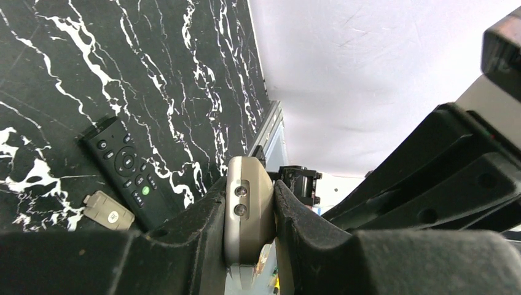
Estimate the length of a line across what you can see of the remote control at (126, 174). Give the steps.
Physical size ≈ 3.7 cm
Edge pixels: (113, 184), (144, 162)
Size in pixels = sqrt((144 - 113)^2 + (184 - 162)^2) = 38 px
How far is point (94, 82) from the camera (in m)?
0.235
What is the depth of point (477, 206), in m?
0.130
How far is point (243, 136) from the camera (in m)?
0.549
